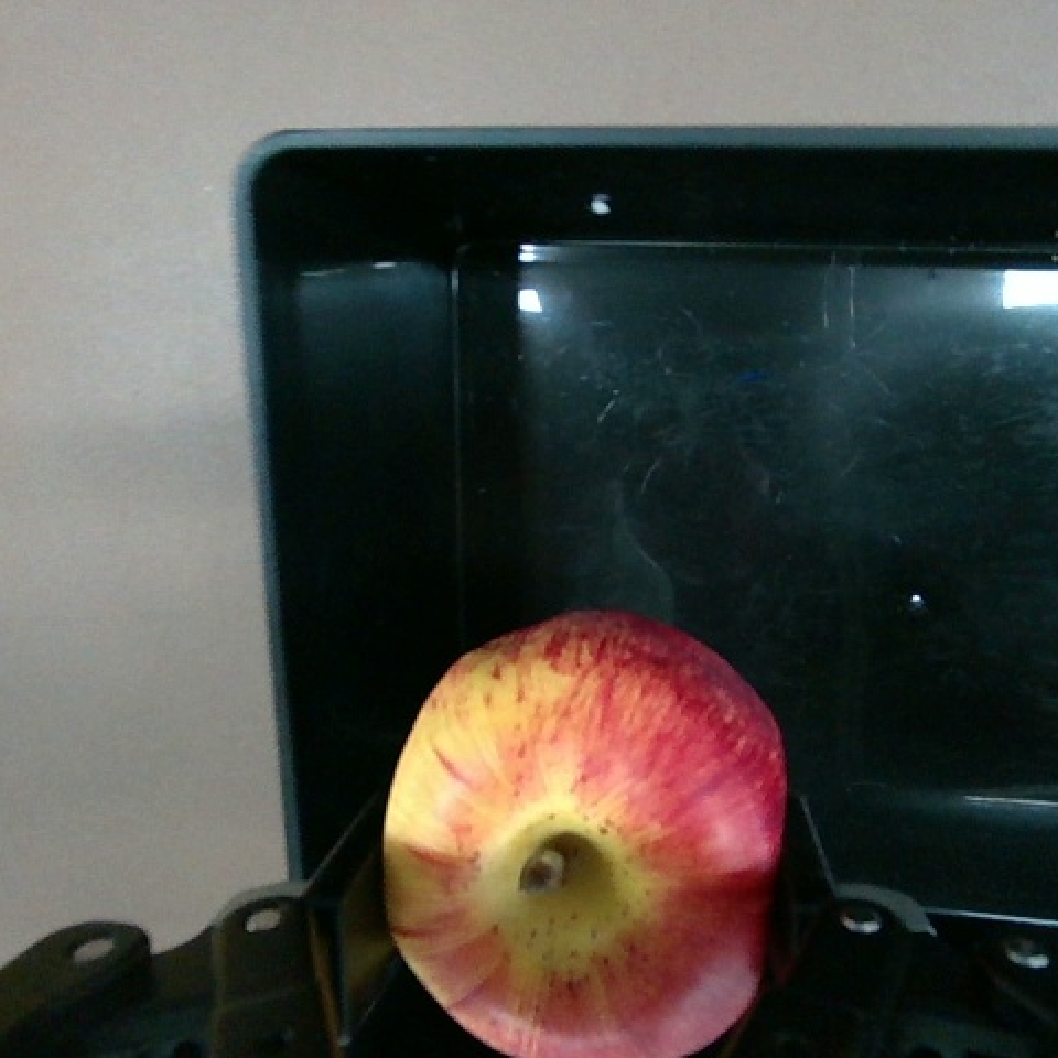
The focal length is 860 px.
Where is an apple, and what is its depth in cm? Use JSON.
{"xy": [589, 836], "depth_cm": 12.7}
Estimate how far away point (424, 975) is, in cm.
13.2
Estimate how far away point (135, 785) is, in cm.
33.8
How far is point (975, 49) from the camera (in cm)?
23.5
